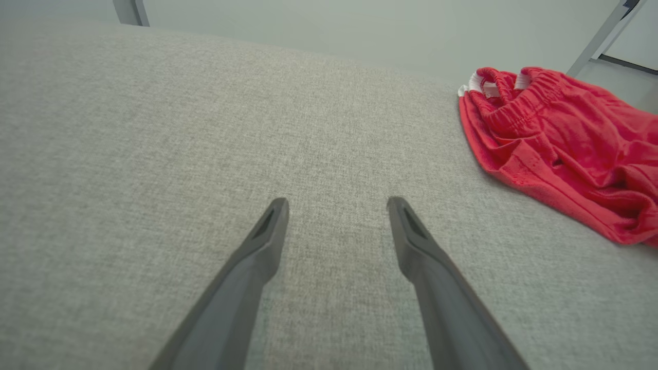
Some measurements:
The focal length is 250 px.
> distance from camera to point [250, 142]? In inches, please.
approx. 5.5 inches
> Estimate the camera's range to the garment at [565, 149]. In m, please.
approx. 0.159 meters
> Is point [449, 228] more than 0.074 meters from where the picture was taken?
yep
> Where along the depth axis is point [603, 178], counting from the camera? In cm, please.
approx. 15.0 centimeters
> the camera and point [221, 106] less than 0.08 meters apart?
nope
